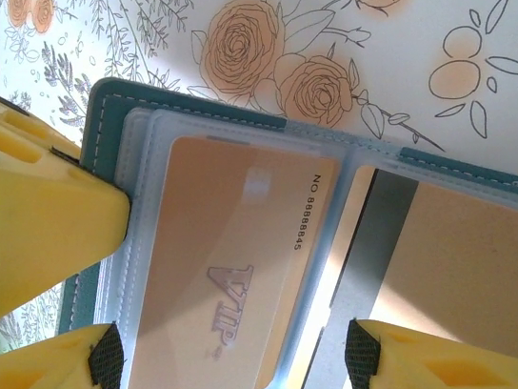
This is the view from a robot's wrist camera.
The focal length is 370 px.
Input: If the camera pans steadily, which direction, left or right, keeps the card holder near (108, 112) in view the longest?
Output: Left
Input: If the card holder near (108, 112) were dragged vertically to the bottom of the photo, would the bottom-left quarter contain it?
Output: Yes
